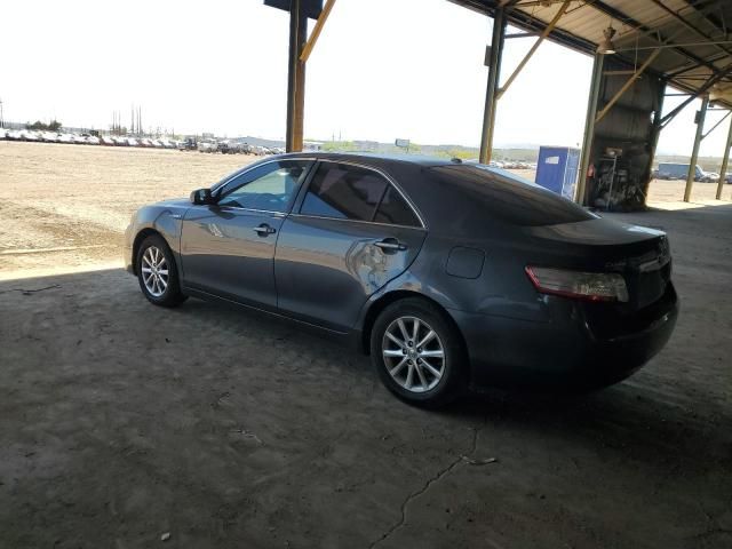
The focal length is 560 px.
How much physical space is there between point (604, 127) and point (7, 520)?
64.1 ft

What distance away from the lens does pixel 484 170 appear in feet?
13.1

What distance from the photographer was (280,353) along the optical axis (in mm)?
4176

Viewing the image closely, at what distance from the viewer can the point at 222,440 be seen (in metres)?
2.92

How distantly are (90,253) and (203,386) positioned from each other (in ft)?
15.5

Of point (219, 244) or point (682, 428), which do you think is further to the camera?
point (219, 244)

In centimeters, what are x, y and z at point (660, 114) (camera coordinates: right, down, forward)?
(1115, -604, 2108)

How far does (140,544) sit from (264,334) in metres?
2.49

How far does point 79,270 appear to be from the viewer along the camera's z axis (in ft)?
20.7

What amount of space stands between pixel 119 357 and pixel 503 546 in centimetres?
287

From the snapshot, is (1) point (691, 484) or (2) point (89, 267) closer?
(1) point (691, 484)

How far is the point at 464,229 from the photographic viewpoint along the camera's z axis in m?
3.18

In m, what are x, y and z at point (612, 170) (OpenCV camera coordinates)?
(8.26, -3.47, 18.66)

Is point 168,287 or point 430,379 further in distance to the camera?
point 168,287

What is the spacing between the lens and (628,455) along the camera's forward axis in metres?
3.00

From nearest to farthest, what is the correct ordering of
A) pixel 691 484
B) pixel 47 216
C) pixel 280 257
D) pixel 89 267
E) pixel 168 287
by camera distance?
pixel 691 484
pixel 280 257
pixel 168 287
pixel 89 267
pixel 47 216

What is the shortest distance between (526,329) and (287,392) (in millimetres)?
1549

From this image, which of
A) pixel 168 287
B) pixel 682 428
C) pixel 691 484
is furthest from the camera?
pixel 168 287

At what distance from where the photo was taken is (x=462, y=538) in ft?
7.47

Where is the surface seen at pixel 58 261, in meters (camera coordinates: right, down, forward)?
(-3.74, -0.16, 6.78)

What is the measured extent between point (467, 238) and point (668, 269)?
52.8 inches

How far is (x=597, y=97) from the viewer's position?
17531 mm

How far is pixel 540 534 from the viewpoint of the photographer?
232 cm
